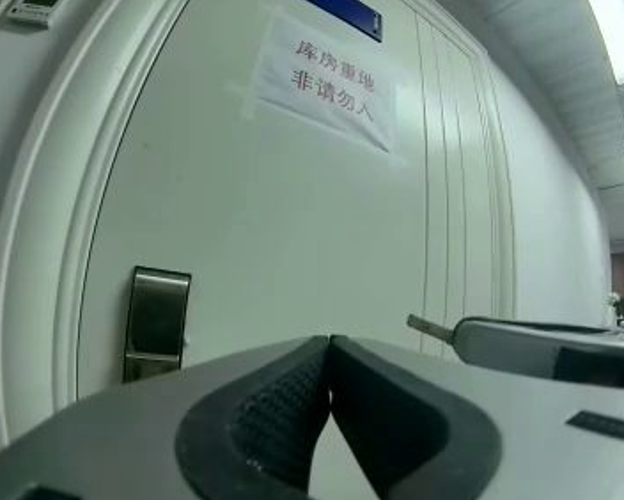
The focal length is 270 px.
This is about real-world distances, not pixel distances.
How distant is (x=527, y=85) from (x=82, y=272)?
202.7 centimetres

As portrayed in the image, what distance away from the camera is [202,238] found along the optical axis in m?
0.341

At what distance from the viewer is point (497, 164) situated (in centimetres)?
72.2

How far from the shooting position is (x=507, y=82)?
0.948m

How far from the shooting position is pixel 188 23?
0.319m

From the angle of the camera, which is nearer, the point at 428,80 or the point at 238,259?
the point at 238,259

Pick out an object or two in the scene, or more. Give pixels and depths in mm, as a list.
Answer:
- paper notice (323,80): 434 mm
- blue sign (327,0): 444 mm

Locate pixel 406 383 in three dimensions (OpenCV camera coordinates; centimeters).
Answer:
(2.7, 4.0, 7.3)

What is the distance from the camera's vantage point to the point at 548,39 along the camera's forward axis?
92.8 cm

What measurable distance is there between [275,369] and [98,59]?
1.402 ft

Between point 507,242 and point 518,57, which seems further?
point 518,57

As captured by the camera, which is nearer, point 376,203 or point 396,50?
point 376,203

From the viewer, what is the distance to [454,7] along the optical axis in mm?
796

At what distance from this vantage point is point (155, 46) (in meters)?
0.297

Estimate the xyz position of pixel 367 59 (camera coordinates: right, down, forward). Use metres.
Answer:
(0.124, -0.420, 0.491)

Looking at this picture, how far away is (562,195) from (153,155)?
186.4 cm

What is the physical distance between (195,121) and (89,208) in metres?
0.183

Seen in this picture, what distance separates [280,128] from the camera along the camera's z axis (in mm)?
395
